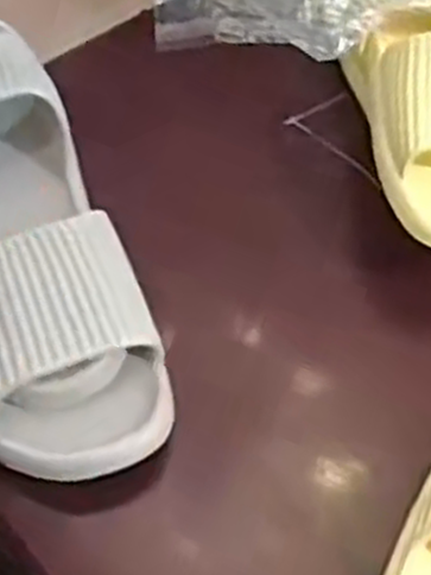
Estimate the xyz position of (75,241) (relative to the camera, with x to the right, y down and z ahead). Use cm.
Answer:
(-7.5, -2.4, 47.5)

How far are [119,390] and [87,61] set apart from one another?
29.8 centimetres

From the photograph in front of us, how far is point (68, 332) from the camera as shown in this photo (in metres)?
0.461

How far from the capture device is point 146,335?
0.474m

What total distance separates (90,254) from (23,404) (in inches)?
3.30

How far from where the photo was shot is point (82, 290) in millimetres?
468

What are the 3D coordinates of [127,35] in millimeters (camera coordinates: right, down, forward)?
(-70, -201, 696)

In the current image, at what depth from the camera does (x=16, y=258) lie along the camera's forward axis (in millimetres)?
466

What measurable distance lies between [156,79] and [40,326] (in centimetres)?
28.0

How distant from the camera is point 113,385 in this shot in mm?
471

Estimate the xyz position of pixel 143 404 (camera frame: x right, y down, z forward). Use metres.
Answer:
(-0.037, 0.059, 0.467)

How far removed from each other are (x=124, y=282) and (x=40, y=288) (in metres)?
0.044

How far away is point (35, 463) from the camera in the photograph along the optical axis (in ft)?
1.473

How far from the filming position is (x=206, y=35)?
0.585 meters

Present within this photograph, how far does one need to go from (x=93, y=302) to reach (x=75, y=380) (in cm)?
4.1

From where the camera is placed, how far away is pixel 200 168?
734 mm

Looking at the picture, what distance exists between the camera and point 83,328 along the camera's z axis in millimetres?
462

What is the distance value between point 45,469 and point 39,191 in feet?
0.552
